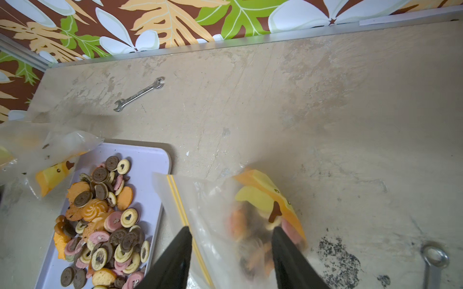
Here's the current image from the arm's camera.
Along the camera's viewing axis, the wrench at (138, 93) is 40.1cm out.
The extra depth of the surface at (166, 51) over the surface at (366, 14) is 14.6cm.
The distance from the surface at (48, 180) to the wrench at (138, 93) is 23.8cm.
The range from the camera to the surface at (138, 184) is 32.9cm.
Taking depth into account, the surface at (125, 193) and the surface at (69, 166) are 17.2cm apart.
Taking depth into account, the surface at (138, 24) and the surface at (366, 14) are 47.9cm apart.
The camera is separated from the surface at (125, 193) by 32.4cm.
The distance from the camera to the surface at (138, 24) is 39.5cm.
